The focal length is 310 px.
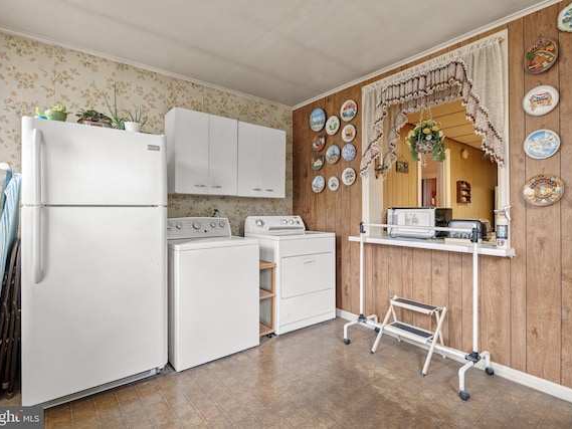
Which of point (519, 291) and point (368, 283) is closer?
point (519, 291)

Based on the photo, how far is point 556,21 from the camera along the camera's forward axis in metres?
1.91

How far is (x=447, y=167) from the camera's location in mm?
4855

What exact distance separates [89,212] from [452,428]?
2.47m

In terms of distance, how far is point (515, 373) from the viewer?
82.6 inches

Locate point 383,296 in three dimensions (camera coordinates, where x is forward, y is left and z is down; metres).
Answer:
(3.01, -0.97, 0.81)

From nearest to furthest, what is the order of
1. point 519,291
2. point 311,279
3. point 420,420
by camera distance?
point 420,420 → point 519,291 → point 311,279

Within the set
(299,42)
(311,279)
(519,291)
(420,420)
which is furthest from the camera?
(311,279)

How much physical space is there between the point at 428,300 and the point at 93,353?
2.54 meters

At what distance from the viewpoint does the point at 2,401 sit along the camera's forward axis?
198cm

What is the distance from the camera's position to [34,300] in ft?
5.99

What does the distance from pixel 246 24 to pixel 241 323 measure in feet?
7.65

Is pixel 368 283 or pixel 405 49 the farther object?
pixel 368 283

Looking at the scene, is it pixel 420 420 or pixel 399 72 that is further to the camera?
pixel 399 72

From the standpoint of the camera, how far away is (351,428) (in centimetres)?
169

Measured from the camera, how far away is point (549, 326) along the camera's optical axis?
1957 mm

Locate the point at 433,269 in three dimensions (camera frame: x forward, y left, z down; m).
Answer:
(2.60, -1.27, 0.47)

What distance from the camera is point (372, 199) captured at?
122 inches

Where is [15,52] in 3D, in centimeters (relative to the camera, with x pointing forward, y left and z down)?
(240, 204, -123)

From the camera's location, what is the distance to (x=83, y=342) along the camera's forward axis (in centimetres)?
195

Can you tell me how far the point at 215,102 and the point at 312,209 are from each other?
5.35 ft

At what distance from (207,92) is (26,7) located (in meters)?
1.51

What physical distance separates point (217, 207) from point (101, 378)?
1.83 m
